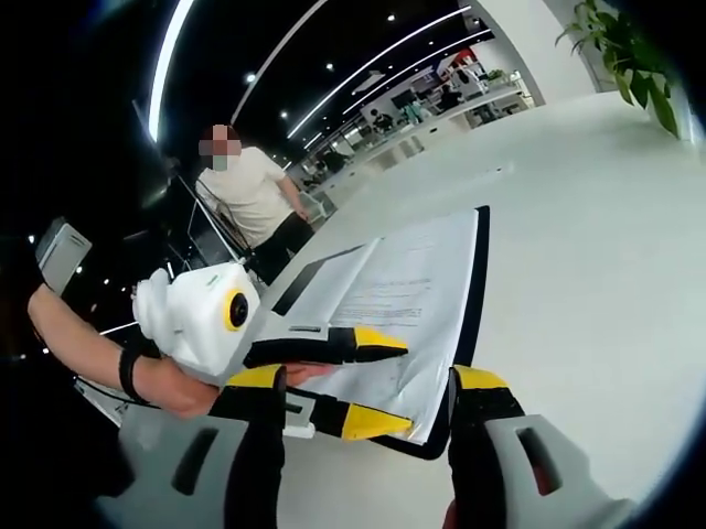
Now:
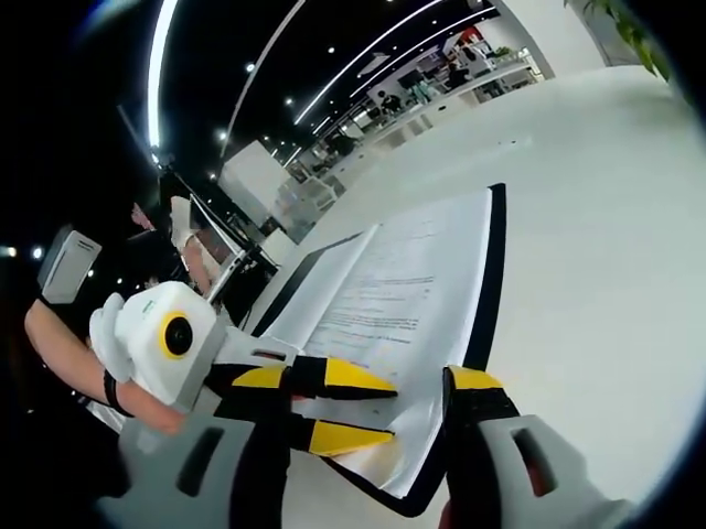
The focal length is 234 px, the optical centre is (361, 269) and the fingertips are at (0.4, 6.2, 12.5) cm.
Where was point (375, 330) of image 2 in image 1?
[386, 319]
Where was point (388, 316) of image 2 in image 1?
[396, 309]
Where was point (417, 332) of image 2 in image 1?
[422, 318]
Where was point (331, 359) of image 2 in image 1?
[358, 329]
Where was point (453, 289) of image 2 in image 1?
[448, 288]
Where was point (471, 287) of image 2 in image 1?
[461, 288]
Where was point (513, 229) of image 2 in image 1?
[494, 243]
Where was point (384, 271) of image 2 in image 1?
[388, 275]
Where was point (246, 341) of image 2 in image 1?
[283, 321]
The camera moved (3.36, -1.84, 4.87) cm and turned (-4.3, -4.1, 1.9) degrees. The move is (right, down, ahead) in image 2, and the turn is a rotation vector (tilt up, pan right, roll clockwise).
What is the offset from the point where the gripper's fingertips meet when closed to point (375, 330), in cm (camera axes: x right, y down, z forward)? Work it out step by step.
Same point in image 1: (386, 319)
Lens distortion: small
Corrected for the turn = (386, 319) rotated by (4.3, 4.1, -1.9) degrees = (404, 300)
Disparity in y = 300 - 330 = -30 px
Pixels from centre = 300 - 269 = 31 px
Depth = (focal length * move down - pixels from centre * move ahead) / disparity = (234 * (-1.84) - 31 * 4.87) / (-30) = (-430.56 - 150.97) / (-30) = -581.53 / (-30) = 19.4 cm
Right of the camera = (x - centre x) * depth / focal length = (375 - 361) * 19.4 / 234 = 1.2 cm
Down from the camera = (y - centre y) * depth / focal length = (330 - 269) * 19.4 / 234 = 5.1 cm
From the fingertips = (right, down, depth) - fingertips = (1.2, 5.1, 19.4) - (0.4, 6.2, 12.5) = (0.8, -1.1, 6.9) cm
Would closing now pinch that exact spot? no
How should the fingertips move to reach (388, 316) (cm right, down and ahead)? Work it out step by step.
Same point in image 1: (396, 309)
Lens distortion: small
Corrected for the turn = (396, 309) rotated by (4.3, 4.1, -1.9) degrees = (414, 290)
Disparity in x = 414 - 388 = 26 px
Pixels from centre = 414 - 361 = 53 px
Depth = (focal length * move right - pixels from centre * move ahead) / disparity = (234 * 3.36 - 53 * 4.87) / 26 = (786.24 - 258.11) / 26 = 528.13 / 26 = 20.3 cm
Right of the camera = (x - centre x) * depth / focal length = (388 - 361) * 20.3 / 234 = 2.3 cm
Down from the camera = (y - centre y) * depth / focal length = (316 - 269) * 20.3 / 234 = 4.1 cm
From the fingertips = (right, down, depth) - fingertips = (2.3, 4.1, 20.3) - (0.4, 6.2, 12.5) = (1.9, -2.1, 7.8) cm
Would closing now pinch that exact spot? no
